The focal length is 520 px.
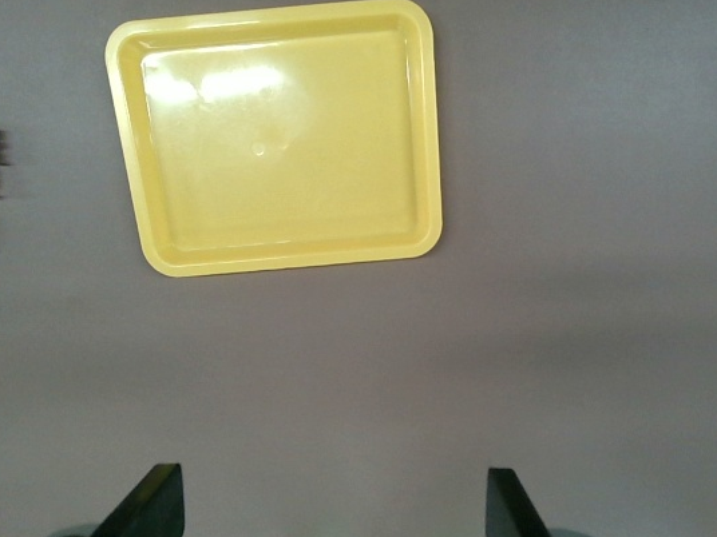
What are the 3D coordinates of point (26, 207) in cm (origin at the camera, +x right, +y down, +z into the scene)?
(-38.1, -6.9, 60.4)

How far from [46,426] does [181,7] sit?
1.752 ft

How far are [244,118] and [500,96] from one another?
0.283 meters

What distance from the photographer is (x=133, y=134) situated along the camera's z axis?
0.562 meters

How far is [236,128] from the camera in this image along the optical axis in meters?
0.581

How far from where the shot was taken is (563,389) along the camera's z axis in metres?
0.638

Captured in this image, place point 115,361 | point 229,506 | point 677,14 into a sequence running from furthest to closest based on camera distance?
point 229,506 → point 115,361 → point 677,14

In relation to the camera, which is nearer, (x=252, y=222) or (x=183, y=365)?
(x=252, y=222)

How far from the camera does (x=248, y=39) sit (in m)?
0.558

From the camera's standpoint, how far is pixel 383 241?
0.599 m

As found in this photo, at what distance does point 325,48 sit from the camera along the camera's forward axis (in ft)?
1.844

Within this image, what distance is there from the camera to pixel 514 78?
22.21 inches

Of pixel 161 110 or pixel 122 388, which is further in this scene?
pixel 122 388

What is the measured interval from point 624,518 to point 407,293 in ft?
1.443

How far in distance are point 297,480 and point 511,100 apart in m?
0.536

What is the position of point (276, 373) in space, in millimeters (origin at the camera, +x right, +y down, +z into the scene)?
(-102, 131, 641)

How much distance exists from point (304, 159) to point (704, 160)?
454mm

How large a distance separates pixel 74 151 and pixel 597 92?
22.98 inches

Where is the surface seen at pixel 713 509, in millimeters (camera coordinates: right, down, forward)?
(484, 329, 671)

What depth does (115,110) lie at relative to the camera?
1.828 feet

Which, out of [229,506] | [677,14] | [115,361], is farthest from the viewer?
[229,506]

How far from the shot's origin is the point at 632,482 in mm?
665
